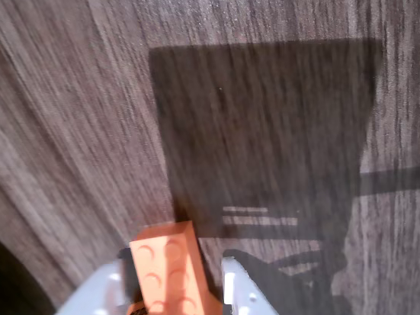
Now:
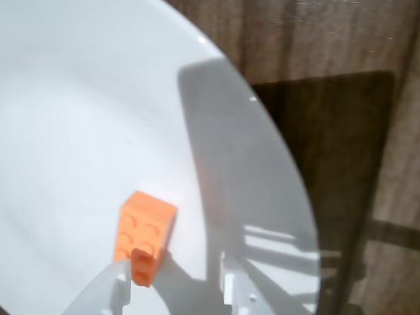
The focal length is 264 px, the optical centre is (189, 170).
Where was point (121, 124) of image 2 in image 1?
out of view
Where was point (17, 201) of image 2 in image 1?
out of view
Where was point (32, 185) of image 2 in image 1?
out of view
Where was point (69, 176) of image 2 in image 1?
out of view
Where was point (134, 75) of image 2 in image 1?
out of view
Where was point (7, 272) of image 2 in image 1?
out of view
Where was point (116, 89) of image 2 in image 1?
out of view
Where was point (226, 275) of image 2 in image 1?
on the gripper
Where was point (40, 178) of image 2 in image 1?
out of view
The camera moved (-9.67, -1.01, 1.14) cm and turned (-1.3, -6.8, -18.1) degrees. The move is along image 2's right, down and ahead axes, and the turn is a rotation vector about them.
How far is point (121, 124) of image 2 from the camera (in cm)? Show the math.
Match in image 1: out of view, so can't triangulate
Estimated depth ≈ 10.0 cm
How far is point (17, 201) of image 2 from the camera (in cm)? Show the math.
Match in image 1: out of view, so can't triangulate
Estimated depth ≈ 14.0 cm
